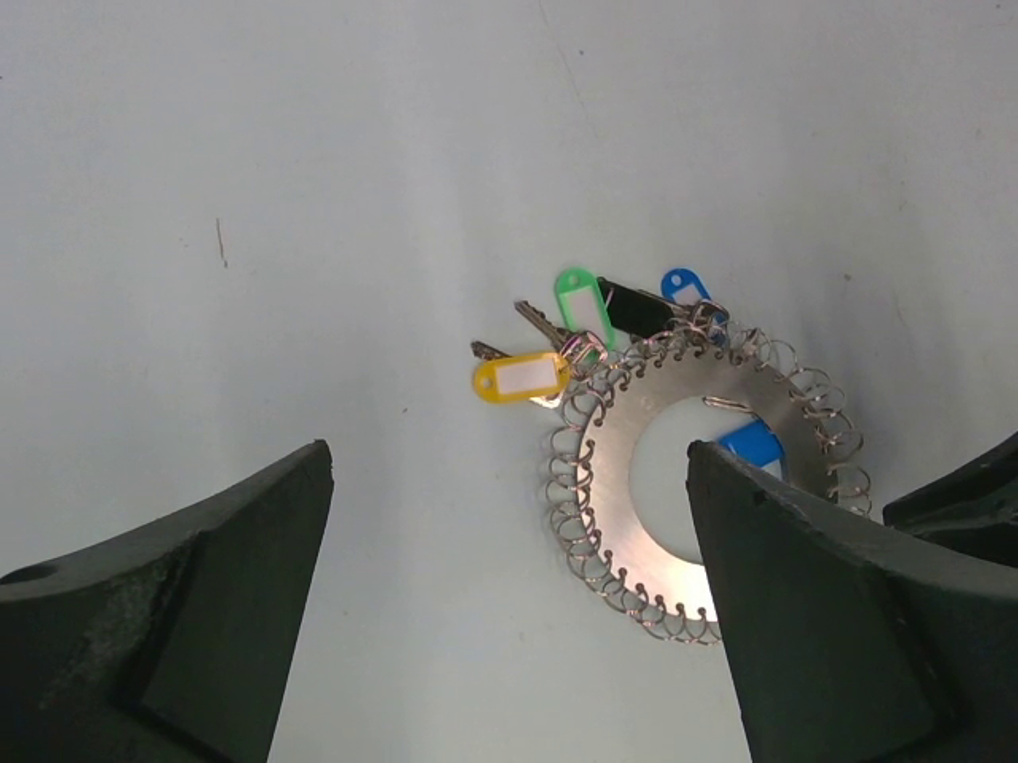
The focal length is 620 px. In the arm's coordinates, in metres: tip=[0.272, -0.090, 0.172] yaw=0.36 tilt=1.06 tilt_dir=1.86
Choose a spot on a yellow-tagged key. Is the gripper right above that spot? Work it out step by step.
Yellow-tagged key: at (511, 380)
Where the gripper would land: (471, 479)
Gap right in the picture ≈ 0.020 m
Gap up in the picture ≈ 0.050 m
Picture right, in the arm's axes = (cos(yaw), sin(yaw)) = (cos(0.36), sin(0.36)) = (0.936, 0.352)
Picture up, in the arm's axes = (-sin(yaw), cos(yaw)) = (-0.352, 0.936)
Move = gap right × picture right + gap up × picture up = 0.020 × (0.936, 0.352) + 0.050 × (-0.352, 0.936) = (0.001, 0.054) m
Goal = tip + move = (0.272, -0.090) + (0.001, 0.054) = (0.273, -0.036) m
Distance to move = √(0.001² + 0.054²) = 0.054 m
Lined up (within 0.02 m)? 0.054 ≥ 0.02, so no
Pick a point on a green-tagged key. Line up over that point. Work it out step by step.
Green-tagged key: at (581, 302)
Where the gripper would land: (471, 479)
Gap right in the picture ≈ 0.059 m
Gap up in the picture ≈ 0.093 m
Picture right, in the arm's axes = (cos(yaw), sin(yaw)) = (cos(0.36), sin(0.36)) = (0.936, 0.352)
Picture up, in the arm's axes = (-sin(yaw), cos(yaw)) = (-0.352, 0.936)
Move = gap right × picture right + gap up × picture up = 0.059 × (0.936, 0.352) + 0.093 × (-0.352, 0.936) = (0.022, 0.108) m
Goal = tip + move = (0.272, -0.090) + (0.022, 0.108) = (0.294, 0.018) m
Distance to move = √(0.022² + 0.108²) = 0.110 m
Lined up already (within 0.02 m)? 0.110 ≥ 0.02, so no
